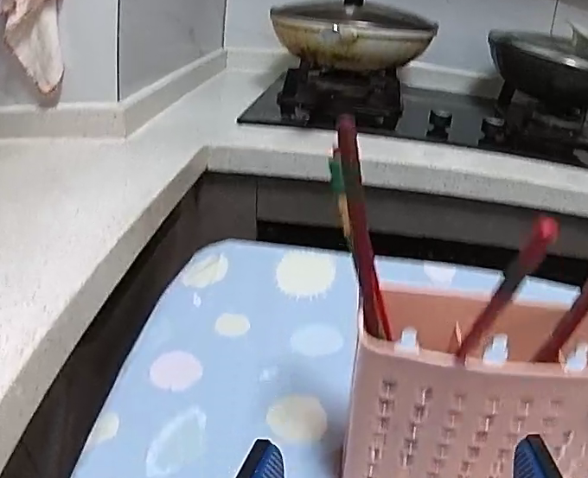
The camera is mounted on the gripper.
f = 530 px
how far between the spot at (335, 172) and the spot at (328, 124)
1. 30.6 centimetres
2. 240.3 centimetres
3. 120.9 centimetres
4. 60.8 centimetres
4

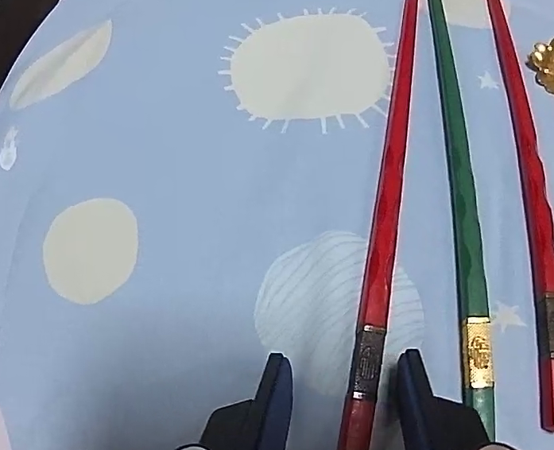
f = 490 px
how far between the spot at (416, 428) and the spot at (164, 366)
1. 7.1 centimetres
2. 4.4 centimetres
1

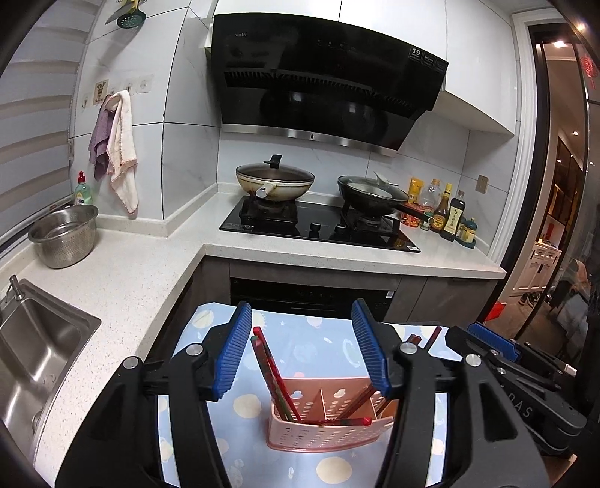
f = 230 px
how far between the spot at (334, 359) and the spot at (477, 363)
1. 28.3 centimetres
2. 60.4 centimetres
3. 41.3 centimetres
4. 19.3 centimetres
3

